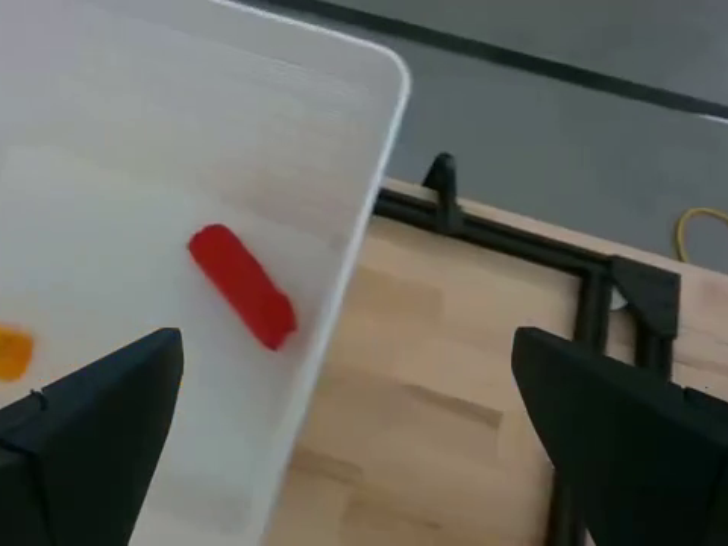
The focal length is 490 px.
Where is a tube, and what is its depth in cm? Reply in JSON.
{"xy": [241, 285], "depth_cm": 39.5}
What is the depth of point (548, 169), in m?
1.541
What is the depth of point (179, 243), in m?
0.435
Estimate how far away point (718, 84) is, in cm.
166.4
